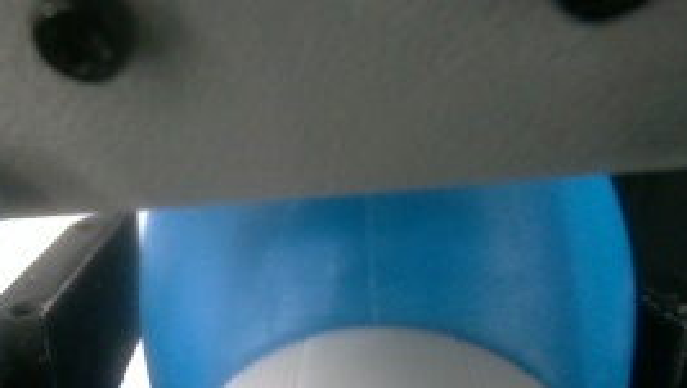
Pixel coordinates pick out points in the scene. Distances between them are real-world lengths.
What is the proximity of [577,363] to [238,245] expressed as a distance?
0.155 feet

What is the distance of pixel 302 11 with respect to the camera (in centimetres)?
3.2

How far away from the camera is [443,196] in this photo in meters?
0.07

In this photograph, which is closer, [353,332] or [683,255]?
[353,332]

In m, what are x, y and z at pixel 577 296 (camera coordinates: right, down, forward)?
(0.030, 0.014, 0.076)

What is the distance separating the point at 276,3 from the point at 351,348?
5.0 centimetres

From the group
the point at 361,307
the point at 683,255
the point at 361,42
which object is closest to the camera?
the point at 361,42

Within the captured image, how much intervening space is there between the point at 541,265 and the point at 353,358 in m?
0.03

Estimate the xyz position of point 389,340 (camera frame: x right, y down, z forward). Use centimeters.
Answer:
(0.6, 1.9, 7.2)

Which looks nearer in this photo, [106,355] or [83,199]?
[83,199]

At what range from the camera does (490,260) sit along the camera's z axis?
0.241ft

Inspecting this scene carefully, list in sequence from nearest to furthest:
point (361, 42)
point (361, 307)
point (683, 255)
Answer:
1. point (361, 42)
2. point (361, 307)
3. point (683, 255)

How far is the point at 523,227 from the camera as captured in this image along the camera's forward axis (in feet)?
0.25

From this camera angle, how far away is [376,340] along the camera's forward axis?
72 millimetres

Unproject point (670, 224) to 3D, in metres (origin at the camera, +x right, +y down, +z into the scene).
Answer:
(0.196, 0.020, 0.364)

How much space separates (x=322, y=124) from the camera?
0.04 meters

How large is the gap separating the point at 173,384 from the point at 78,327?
0.02m

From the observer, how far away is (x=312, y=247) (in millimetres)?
72

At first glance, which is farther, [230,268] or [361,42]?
[230,268]

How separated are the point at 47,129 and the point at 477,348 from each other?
0.06 metres

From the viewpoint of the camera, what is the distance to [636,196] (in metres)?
0.36

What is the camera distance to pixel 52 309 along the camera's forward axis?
0.249ft
